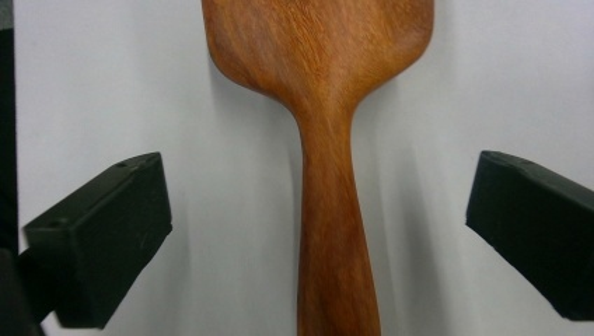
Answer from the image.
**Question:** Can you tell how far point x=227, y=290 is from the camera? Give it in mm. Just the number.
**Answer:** 127

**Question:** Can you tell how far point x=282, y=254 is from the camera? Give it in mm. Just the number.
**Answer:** 128

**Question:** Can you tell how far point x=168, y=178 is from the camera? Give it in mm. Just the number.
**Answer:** 135

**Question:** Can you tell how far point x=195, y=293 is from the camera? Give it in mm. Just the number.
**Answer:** 128

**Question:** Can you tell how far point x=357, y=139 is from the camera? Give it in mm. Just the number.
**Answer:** 131

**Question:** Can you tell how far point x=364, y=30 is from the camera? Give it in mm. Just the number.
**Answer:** 85

